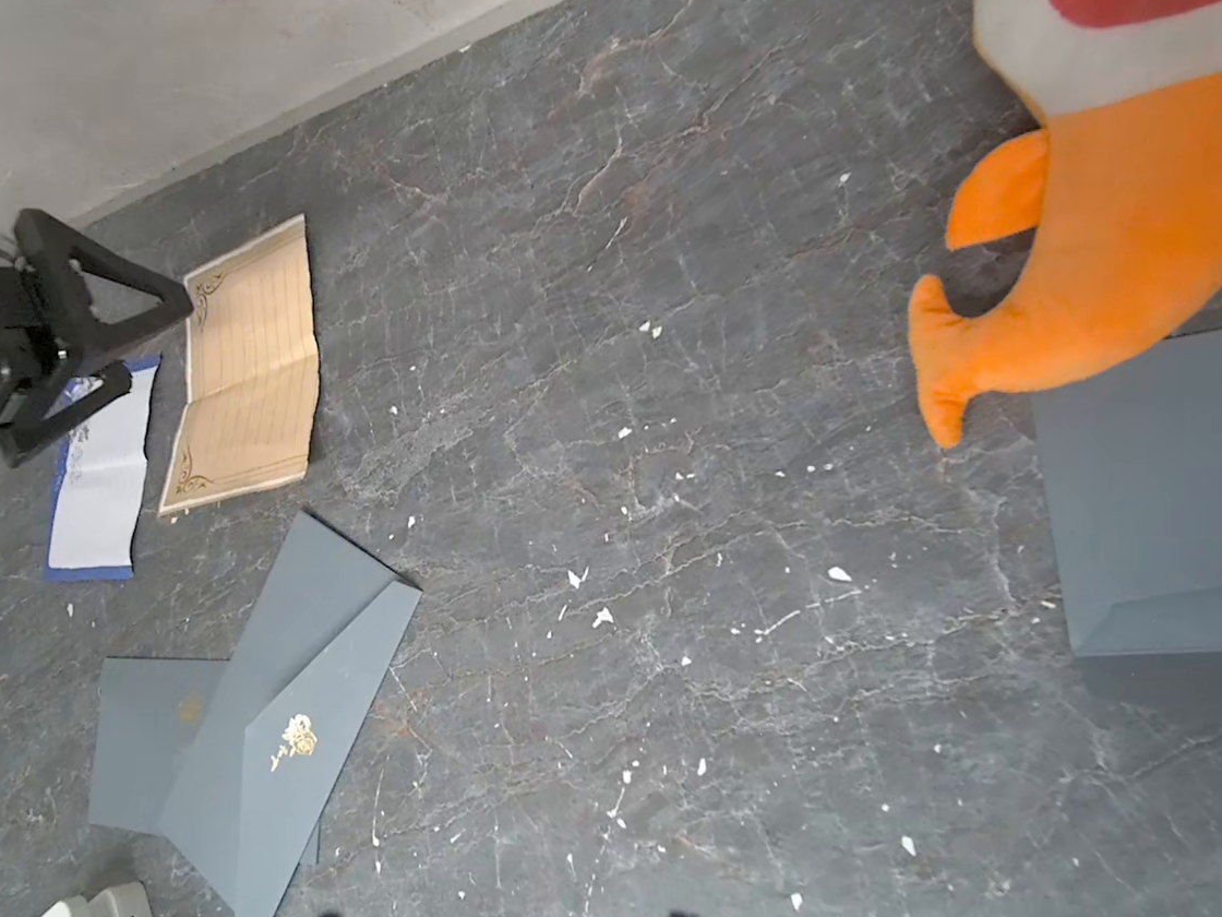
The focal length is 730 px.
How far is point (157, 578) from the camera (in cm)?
53.9
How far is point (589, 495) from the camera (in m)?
0.388
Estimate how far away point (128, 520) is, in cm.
56.2
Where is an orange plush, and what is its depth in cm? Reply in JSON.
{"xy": [1177, 1], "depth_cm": 23.4}
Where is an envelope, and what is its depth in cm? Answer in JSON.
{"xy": [261, 765], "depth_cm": 45.2}
